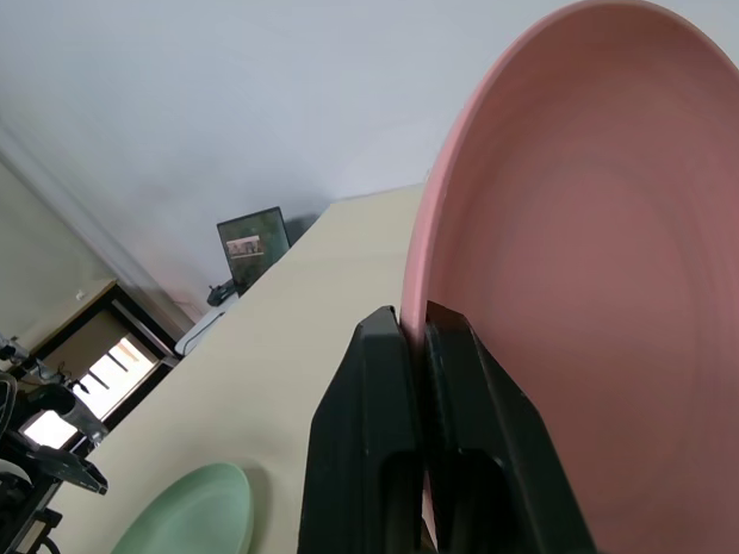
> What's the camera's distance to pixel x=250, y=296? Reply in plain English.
826 mm.
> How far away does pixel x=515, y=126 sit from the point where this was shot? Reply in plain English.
I'd estimate 123 mm.
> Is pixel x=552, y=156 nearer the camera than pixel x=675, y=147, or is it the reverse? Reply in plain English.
That would be pixel x=552, y=156.
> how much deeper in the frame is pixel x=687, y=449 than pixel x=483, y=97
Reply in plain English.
Roughly 63 mm.
